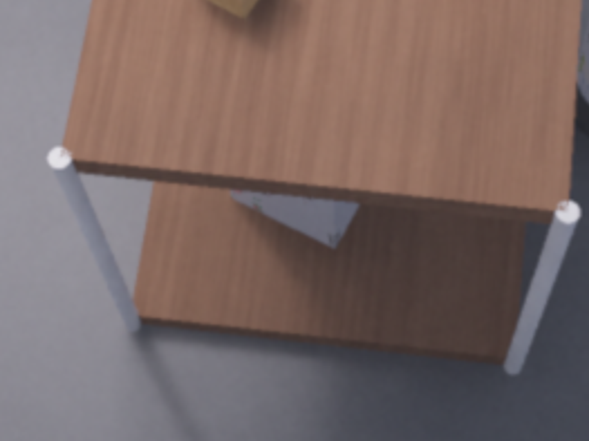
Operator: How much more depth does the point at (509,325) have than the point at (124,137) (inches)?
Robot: 8.1 in.
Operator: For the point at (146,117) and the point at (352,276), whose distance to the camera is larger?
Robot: The point at (352,276).
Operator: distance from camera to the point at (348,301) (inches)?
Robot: 35.4 in.
